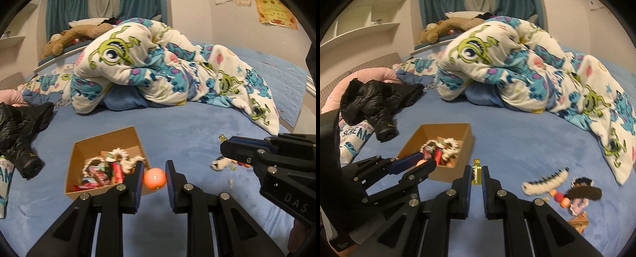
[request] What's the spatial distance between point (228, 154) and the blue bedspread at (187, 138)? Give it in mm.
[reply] About 303 mm.
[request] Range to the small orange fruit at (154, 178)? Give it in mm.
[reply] About 112 mm.
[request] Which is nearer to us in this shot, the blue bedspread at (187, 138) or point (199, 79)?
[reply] The blue bedspread at (187, 138).
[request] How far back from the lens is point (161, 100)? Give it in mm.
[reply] About 575 mm.
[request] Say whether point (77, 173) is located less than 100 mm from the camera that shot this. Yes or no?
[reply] No.
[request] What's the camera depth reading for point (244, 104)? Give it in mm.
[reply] About 490 mm.
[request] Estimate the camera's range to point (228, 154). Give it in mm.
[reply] About 104 mm.
